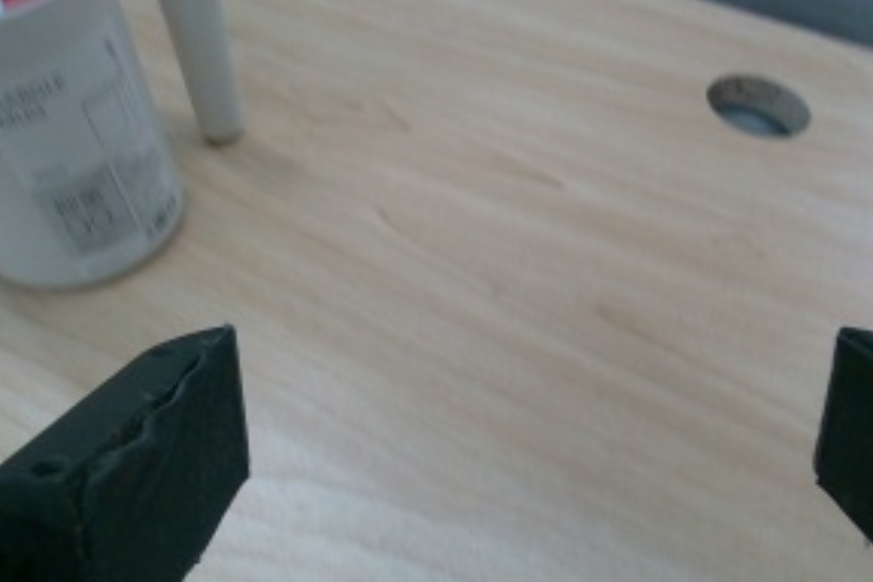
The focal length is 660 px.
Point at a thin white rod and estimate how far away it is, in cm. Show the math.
Pixel: (198, 40)
Edges: (177, 49), (226, 34)
Size in pixels = √((226 − 177)² + (49 − 34)²) = 51 px
Actual size ≈ 1.8 cm
Distance = focal length × actual size ÷ size in pixels = 660 × 1.8 ÷ 51 = 23.3 cm
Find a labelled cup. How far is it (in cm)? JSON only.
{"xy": [31, 131], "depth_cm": 17.2}
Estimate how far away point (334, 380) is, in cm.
20.9
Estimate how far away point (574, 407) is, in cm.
20.9
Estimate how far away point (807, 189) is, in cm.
28.1
